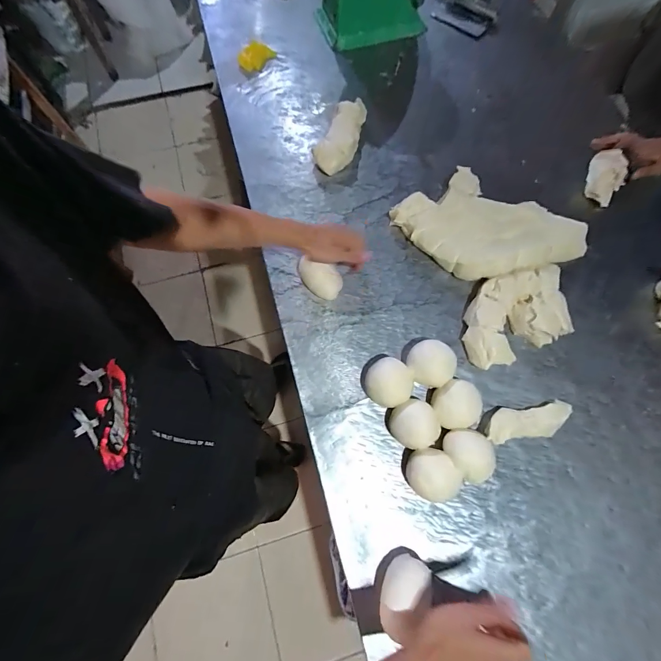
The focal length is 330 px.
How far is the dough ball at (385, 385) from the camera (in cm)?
53.9
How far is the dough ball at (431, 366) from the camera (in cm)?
54.8
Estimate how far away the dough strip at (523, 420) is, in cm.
53.1
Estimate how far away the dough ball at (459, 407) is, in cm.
53.4
